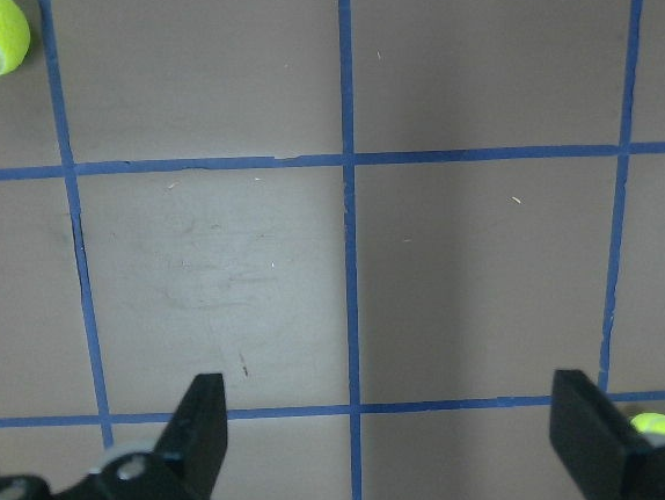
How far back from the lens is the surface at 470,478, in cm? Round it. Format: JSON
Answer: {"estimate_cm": 54}
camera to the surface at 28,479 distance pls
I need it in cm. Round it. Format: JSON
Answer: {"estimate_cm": 10}
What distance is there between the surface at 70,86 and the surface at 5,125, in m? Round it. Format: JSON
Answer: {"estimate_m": 0.07}
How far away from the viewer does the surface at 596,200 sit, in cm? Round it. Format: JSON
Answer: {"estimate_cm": 47}
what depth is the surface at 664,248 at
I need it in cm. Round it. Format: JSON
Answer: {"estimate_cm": 48}
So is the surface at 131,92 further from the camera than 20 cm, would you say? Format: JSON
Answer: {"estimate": true}
